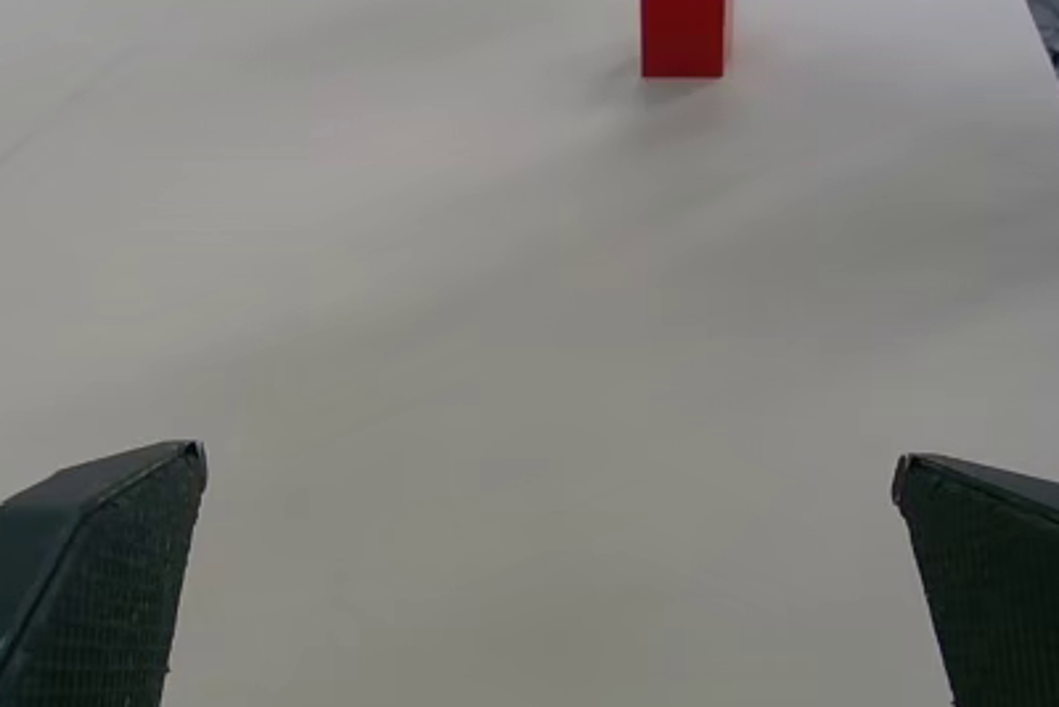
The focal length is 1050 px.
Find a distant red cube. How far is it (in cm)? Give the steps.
Pixel: (684, 9)
Edges: (642, 10), (729, 10)
Size in the image = 729 - 642 = 87 px
Real size ≈ 3.5 cm
Distance = focal length · real size / size in the image = 1050 · 3.5 / 87 = 42.2 cm
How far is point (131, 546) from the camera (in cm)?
8.1
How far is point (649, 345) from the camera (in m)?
0.282
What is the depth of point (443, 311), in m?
0.314
